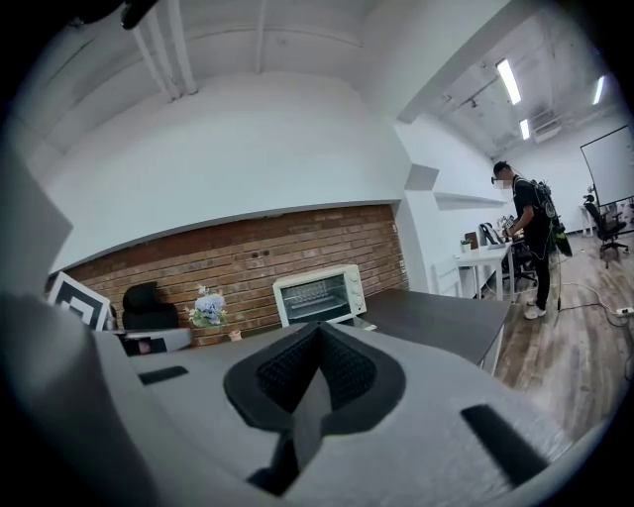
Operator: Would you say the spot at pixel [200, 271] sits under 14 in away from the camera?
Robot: No.
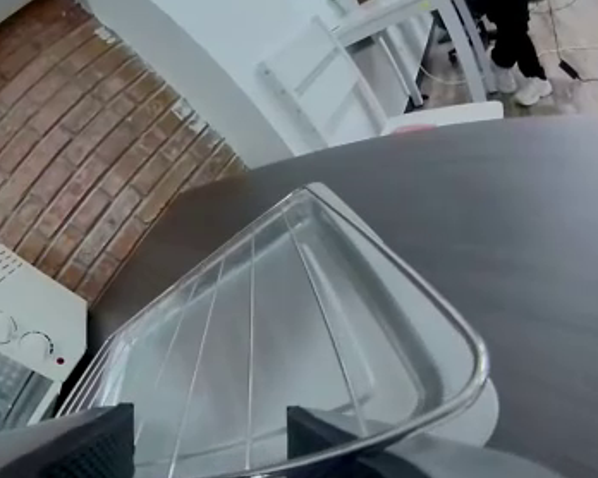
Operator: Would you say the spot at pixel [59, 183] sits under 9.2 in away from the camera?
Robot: No.
